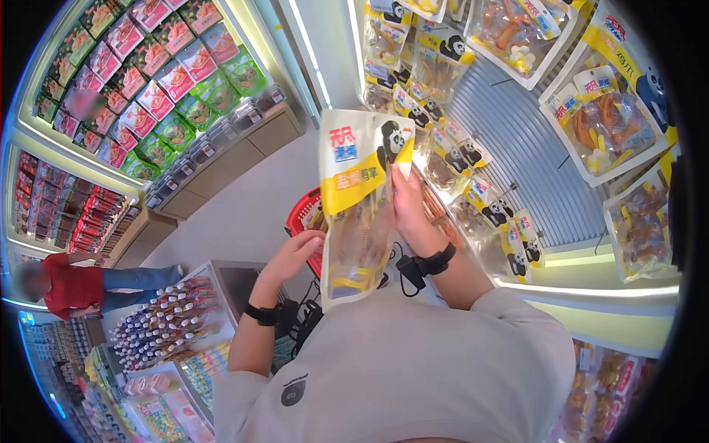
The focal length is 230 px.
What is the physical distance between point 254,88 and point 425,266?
4.845ft

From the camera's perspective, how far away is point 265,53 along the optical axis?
1.269 metres

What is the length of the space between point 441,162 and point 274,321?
759mm

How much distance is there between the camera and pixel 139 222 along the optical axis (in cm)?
149.6

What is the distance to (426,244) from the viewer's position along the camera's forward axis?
367 millimetres

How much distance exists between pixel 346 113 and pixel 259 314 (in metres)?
0.359

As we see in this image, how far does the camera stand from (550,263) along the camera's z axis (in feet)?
1.677

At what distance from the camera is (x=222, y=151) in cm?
139.6

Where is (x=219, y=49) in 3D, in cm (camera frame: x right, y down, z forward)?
(-70.1, -96.4, 89.9)

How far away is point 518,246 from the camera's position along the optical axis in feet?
1.901

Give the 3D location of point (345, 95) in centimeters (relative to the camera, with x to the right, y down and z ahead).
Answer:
(2.5, -70.2, 118.6)

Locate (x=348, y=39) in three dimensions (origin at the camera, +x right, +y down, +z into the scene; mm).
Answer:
(32, -763, 761)

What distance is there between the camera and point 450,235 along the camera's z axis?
911 millimetres

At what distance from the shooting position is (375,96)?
950mm

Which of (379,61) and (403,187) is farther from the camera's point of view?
(379,61)

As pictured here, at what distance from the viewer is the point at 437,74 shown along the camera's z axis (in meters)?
0.581

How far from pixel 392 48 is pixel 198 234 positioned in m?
2.214

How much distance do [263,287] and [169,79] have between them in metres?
1.328

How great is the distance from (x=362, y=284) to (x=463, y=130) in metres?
0.669
